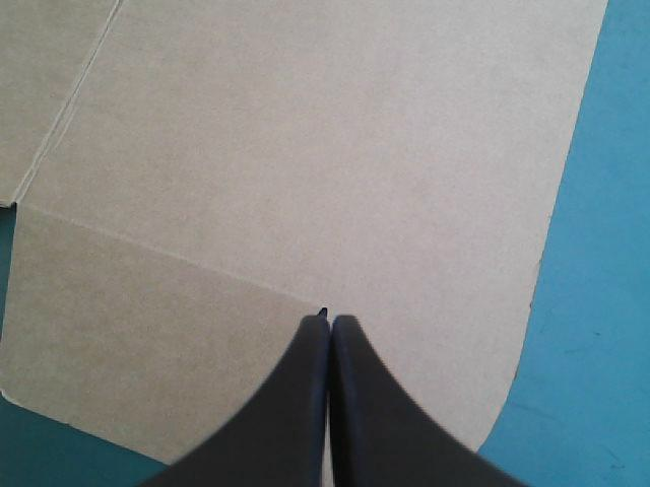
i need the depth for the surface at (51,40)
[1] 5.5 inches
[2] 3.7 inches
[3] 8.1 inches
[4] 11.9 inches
4
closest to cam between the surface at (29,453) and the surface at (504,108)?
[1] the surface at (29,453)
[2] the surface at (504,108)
1
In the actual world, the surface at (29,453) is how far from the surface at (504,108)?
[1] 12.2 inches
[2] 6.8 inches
1
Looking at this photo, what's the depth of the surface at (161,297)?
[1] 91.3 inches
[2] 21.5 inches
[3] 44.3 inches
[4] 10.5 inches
4
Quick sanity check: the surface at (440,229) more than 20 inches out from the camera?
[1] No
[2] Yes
1
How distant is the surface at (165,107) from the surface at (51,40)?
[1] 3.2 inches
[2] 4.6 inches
1
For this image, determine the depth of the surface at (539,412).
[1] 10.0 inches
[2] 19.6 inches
1
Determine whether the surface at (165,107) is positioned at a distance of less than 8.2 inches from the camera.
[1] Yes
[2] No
2
